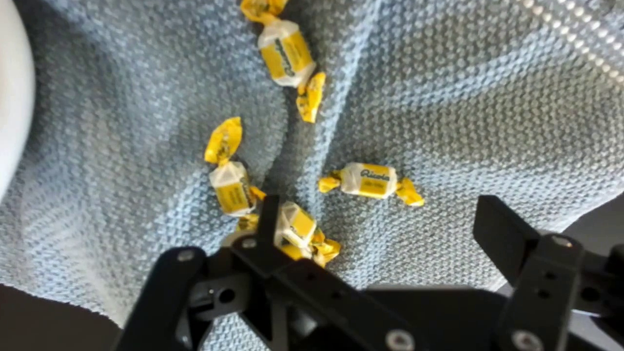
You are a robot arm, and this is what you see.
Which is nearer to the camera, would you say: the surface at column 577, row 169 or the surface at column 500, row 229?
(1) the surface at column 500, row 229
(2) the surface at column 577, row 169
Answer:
1
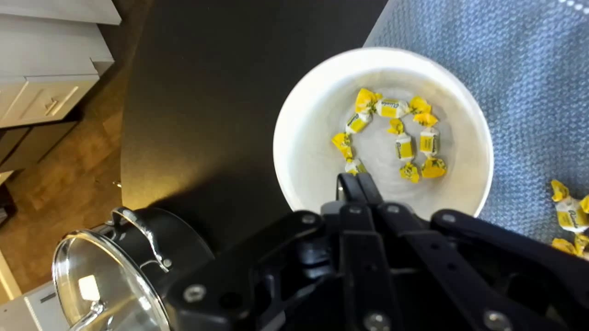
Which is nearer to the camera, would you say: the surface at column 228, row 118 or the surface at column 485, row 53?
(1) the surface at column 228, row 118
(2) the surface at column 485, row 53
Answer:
2
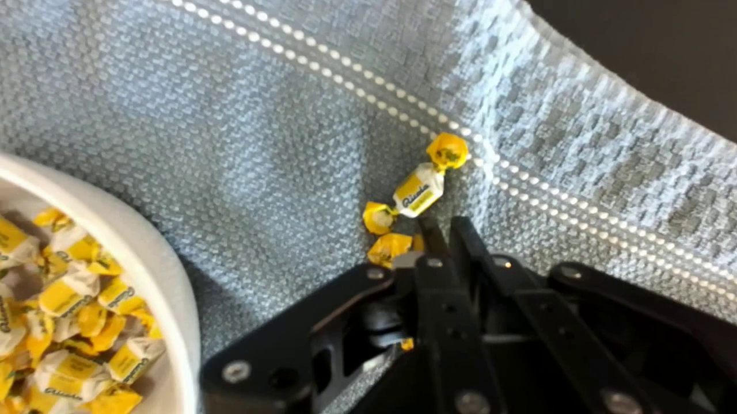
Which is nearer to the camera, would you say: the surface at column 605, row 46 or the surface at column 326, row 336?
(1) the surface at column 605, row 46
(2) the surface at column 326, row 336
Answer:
2
